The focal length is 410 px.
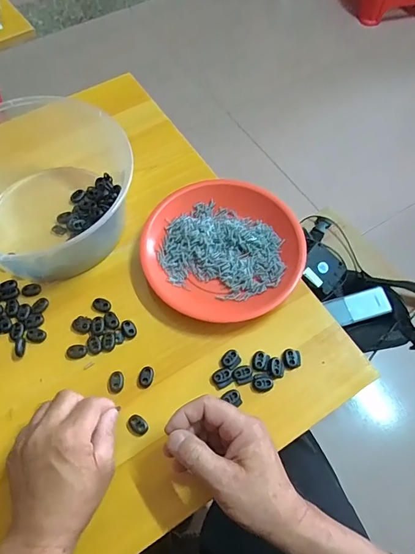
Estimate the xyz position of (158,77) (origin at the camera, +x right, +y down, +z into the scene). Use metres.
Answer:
(-0.223, -0.902, 1.839)

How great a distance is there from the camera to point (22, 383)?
17.34 inches

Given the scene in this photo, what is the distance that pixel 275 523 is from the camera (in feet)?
1.034

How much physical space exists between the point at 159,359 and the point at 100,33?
5.708 ft

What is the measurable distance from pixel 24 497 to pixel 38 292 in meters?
0.232

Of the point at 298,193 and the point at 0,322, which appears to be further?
the point at 298,193

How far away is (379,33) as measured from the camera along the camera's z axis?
158.3 centimetres

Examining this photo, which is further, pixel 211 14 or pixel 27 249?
pixel 211 14

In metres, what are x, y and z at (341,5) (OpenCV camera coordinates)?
(0.551, -1.118, 1.672)

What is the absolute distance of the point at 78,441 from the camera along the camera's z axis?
341 millimetres

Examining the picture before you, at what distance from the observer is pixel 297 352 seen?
1.483 ft

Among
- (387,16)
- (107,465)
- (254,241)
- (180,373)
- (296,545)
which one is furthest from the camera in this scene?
(387,16)

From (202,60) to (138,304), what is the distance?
1634 mm

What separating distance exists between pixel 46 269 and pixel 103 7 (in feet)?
5.555

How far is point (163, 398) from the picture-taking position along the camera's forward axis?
43.5 centimetres

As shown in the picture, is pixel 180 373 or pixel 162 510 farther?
pixel 180 373

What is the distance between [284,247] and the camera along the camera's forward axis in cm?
50.3

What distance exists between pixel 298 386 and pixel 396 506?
54.3 centimetres

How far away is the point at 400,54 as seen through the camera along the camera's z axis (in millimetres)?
1559

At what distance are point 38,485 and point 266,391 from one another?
0.758ft

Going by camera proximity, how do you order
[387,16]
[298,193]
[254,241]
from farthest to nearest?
[387,16]
[298,193]
[254,241]

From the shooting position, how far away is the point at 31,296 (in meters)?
0.484

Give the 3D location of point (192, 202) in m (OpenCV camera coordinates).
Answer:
(-0.020, -0.098, 0.533)
